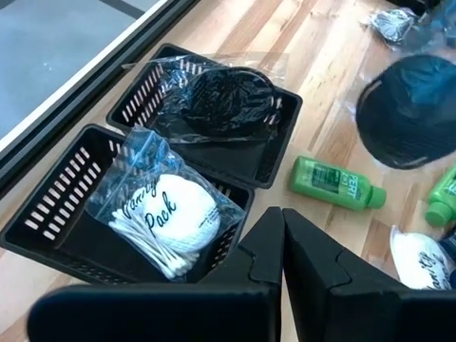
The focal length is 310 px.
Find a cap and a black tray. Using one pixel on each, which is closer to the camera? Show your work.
Cap: pixel (438, 215), depth ≈ 32.2 cm
Black tray: pixel (47, 233), depth ≈ 24.6 cm
Depths: 24.6 < 32.2
Closer to the camera: black tray
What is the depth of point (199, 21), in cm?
41.8
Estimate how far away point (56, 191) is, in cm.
24.3
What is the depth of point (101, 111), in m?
0.326
